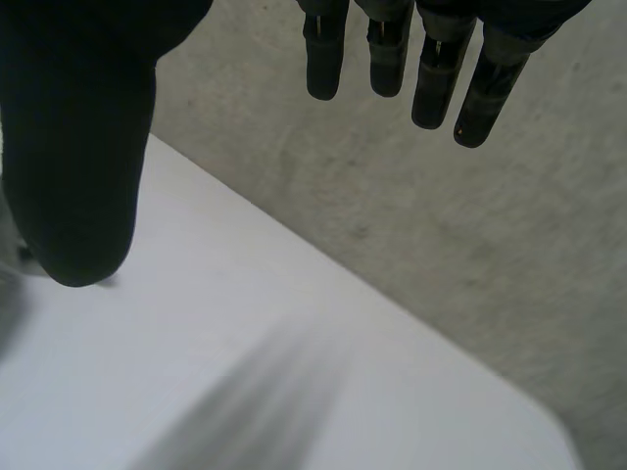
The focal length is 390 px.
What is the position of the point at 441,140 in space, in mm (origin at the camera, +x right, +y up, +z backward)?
(208, 144, -609)

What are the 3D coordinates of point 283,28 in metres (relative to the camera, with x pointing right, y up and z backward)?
(-0.046, 0.351, -0.664)

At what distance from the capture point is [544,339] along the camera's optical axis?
2.006ft

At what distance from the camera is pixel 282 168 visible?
2.353 feet

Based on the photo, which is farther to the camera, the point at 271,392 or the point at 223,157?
the point at 223,157

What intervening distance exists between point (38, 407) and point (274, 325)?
0.242m

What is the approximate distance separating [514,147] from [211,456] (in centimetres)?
56.0

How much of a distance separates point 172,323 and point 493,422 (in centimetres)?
44.0

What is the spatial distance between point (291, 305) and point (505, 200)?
1.200ft

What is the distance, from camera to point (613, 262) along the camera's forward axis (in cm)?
55.6

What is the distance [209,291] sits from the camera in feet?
1.469

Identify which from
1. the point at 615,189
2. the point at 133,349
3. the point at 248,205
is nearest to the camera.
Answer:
the point at 133,349

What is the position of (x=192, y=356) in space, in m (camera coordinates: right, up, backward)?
(-0.108, -0.115, -0.354)

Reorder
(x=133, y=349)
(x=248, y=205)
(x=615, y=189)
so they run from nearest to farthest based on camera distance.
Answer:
(x=133, y=349) < (x=615, y=189) < (x=248, y=205)

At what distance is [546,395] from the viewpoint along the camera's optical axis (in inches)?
24.69

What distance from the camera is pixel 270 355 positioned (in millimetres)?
408

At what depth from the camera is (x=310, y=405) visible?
0.377 meters

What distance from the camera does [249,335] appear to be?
0.418 m

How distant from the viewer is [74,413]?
26.5 centimetres

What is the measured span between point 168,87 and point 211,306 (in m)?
0.538

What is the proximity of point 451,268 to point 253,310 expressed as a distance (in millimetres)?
356

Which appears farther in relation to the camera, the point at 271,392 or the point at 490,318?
the point at 490,318

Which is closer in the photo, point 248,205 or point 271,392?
point 271,392
